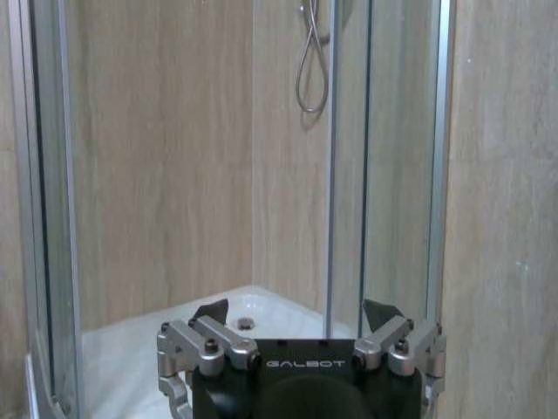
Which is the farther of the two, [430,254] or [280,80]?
[280,80]

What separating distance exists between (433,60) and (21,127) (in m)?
1.167

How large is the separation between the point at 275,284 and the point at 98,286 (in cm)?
69.0

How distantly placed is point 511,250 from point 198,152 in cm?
102.8

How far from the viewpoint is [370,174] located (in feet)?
3.165

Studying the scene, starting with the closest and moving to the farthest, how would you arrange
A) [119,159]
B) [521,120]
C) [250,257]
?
[521,120], [119,159], [250,257]

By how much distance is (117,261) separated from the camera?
3.147 feet

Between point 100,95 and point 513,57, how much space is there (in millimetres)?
1168

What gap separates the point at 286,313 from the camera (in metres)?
1.179

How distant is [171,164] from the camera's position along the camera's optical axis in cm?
106.1

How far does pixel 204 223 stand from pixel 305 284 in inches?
17.95

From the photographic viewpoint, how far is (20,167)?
2.638 ft

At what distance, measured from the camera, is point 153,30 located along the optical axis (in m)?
0.997

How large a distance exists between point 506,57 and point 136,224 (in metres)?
1.152

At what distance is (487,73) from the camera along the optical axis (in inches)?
28.28

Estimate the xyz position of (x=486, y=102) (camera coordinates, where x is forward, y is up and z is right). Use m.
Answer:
(0.722, 0.212, 0.532)

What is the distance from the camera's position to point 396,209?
2.969 ft

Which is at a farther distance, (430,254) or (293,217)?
(293,217)

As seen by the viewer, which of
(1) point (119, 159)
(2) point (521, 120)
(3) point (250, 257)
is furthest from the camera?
(3) point (250, 257)

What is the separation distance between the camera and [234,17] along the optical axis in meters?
1.191

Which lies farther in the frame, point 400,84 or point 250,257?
point 250,257

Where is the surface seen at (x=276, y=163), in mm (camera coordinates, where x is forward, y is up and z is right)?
(1279, 166, -16)

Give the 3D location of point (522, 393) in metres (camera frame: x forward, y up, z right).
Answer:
(0.694, -0.334, 0.599)
